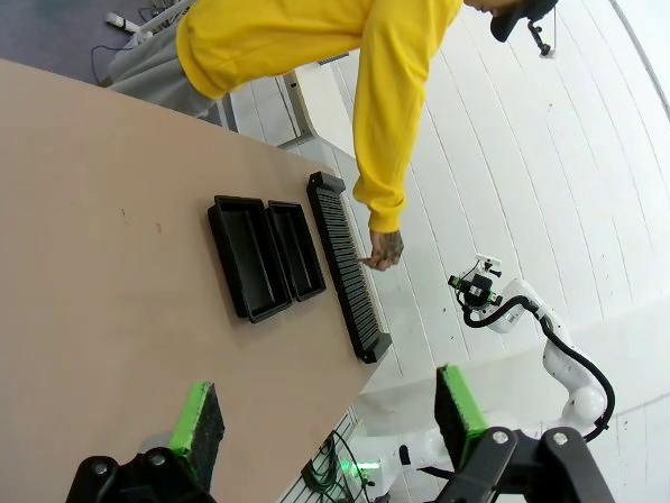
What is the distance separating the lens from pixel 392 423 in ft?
7.12

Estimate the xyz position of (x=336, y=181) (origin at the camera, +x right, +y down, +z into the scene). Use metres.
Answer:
(0.003, -0.186, 1.066)

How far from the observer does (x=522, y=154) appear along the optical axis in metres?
1.88

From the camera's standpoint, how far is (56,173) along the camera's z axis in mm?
337

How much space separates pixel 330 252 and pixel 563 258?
1452 mm

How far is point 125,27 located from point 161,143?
1761 mm

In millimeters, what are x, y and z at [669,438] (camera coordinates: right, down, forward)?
(1860, 1031, 1521)

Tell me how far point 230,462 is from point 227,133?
1.762ft

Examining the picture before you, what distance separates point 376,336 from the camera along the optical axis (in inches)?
41.24

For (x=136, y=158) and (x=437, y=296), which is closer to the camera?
(x=136, y=158)

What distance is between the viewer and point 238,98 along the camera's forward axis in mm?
2508

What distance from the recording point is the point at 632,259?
168.4cm

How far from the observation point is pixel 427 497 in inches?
82.73

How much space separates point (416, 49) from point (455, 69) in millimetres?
1492

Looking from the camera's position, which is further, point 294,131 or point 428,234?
point 294,131

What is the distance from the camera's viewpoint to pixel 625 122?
5.459 feet

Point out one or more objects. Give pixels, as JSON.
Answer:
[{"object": "trays", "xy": [248, 258]}]

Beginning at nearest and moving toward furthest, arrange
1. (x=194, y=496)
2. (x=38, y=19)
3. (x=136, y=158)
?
1. (x=194, y=496)
2. (x=136, y=158)
3. (x=38, y=19)
